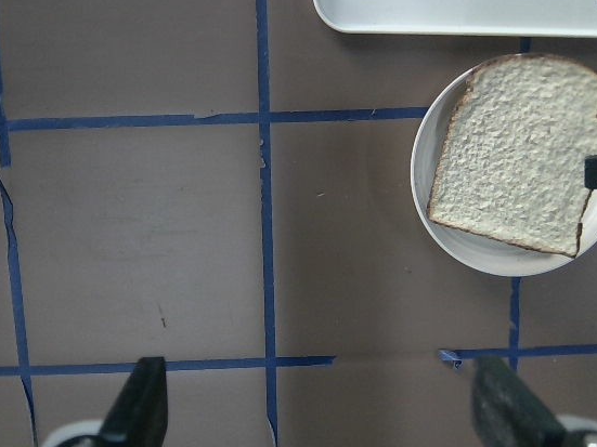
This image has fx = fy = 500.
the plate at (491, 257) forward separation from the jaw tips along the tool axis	31.0 centimetres.
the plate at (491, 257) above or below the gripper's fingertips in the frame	Above.
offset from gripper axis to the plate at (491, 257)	Right 18.7 centimetres / down 4.1 centimetres.
